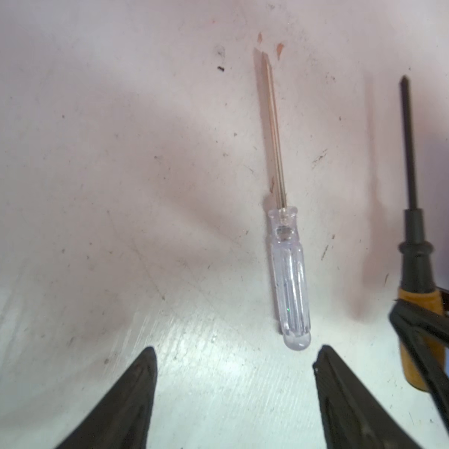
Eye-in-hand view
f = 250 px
Left/right offset of the black-shafted screwdriver @ (x=414, y=264) with respect to the end effector? I need it in centimetres. Use signs: + is right.
9.8

How deep is the black-shafted screwdriver @ (x=414, y=264) relative to the fingertips, in the gripper's pointing direction? I need it in centimetres.
4.9

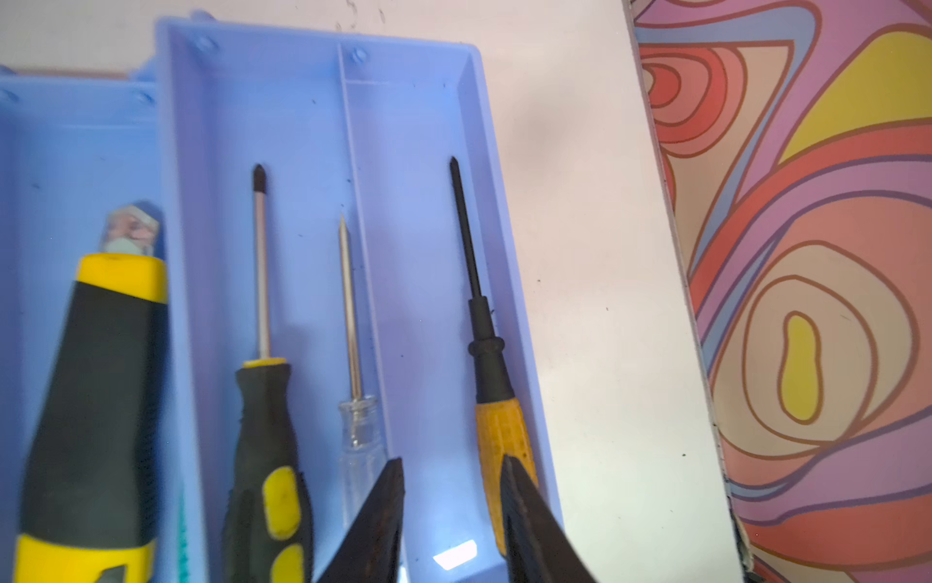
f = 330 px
Left/right offset of the black-and-yellow screwdriver @ (x=265, y=429) with respect to the end effector? I need it in centimetres. Use signs: + is right.
-6.0

How deep is the orange-handled screwdriver @ (x=496, y=403) relative to the fingertips, in the gripper's pointing direction? I need it in centimetres.
3.7

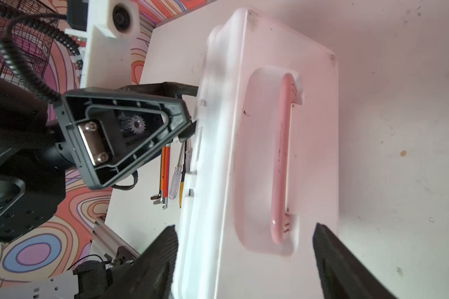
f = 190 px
Left/right offset of the pink handle @ (x=280, y=163) with respect to the end effector? I need it in centimetres. Positive means right.
3.3

How deep is the pink handle @ (x=280, y=163) relative to the fingertips, in the gripper's pointing direction? I need it in centimetres.
6.9

